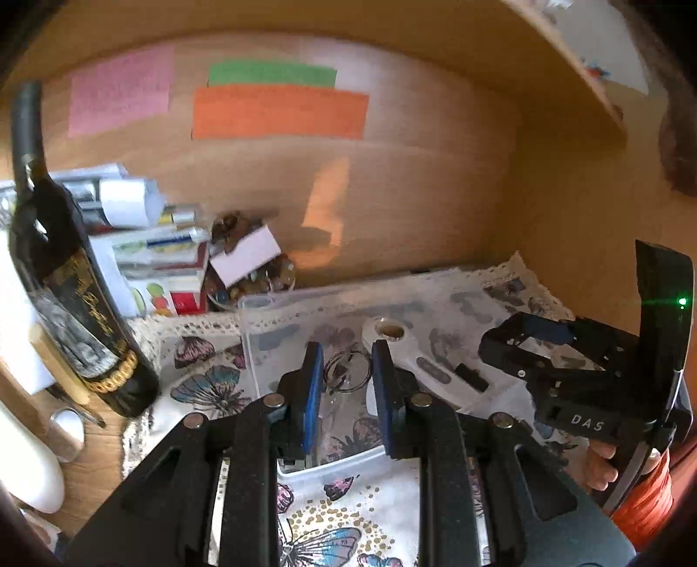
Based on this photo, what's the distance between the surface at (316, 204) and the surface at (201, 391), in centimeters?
25.3 centimeters
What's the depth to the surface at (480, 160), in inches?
14.8 inches
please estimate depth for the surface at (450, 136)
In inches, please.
13.1 inches
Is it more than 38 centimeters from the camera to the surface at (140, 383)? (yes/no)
no
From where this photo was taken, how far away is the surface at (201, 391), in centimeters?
20.1 centimeters
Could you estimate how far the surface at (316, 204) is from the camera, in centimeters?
33.1 centimeters
